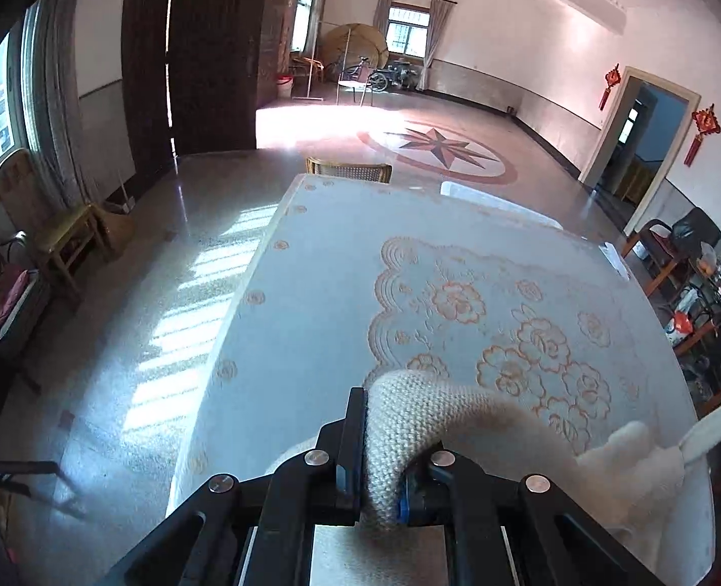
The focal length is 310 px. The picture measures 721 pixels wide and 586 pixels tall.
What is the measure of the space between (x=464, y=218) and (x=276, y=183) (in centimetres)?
202.9

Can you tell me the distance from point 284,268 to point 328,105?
4.863m

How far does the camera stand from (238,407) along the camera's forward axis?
30.3 centimetres

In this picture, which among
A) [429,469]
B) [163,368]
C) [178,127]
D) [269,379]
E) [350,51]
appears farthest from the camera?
[350,51]

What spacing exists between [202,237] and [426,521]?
202.3 centimetres

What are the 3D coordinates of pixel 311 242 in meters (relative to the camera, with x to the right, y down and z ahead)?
(-0.081, -0.084, 0.509)

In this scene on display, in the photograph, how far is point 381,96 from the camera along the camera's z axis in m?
5.079

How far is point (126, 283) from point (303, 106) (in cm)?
389.5

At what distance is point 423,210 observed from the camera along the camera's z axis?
63.1 centimetres

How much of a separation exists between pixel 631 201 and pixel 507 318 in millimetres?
6329

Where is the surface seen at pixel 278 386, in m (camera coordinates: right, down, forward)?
(-0.092, 0.103, 0.327)

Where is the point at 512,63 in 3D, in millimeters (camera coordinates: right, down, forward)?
(3237, -5209, 4893)

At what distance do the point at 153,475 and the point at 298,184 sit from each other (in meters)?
1.135

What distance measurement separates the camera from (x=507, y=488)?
0.064m

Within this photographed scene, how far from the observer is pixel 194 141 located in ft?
8.401

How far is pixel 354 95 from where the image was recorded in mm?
4678

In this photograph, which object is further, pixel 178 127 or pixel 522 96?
pixel 522 96

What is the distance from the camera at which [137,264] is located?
1.550m

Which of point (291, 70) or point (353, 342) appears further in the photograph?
point (291, 70)

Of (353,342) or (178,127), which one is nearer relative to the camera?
(353,342)

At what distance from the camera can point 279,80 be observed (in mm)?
3985

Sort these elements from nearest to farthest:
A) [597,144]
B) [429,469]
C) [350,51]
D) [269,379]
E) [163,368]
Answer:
[429,469] < [269,379] < [163,368] < [597,144] < [350,51]

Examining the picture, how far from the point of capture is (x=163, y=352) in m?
1.198
